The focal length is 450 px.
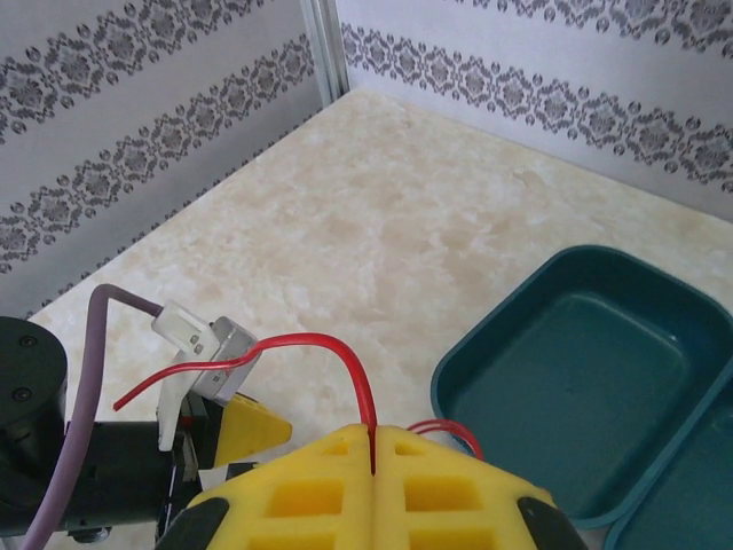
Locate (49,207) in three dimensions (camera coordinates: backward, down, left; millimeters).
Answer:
(-565, -91, 402)

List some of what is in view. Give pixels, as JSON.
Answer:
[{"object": "single red cable", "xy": [312, 342]}]

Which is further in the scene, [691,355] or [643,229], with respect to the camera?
[643,229]

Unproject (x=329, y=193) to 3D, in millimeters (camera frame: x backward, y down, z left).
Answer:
(-628, -121, 52)

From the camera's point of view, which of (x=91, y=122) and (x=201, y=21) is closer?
(x=91, y=122)

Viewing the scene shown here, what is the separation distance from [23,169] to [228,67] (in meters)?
0.300

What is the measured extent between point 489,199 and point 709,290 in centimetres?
25.6

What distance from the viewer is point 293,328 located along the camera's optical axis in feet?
1.634

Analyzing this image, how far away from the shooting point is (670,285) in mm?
397

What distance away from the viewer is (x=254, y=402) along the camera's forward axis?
0.355 metres

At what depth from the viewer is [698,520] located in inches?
13.35

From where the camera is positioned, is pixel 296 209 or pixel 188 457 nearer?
pixel 188 457

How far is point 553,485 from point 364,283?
27.5cm

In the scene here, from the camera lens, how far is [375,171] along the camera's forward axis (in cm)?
64.2

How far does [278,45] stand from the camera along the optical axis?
2.297 feet

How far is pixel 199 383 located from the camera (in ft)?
0.821

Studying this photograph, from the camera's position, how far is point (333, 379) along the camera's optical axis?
45.3 cm

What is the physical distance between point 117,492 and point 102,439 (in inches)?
1.13
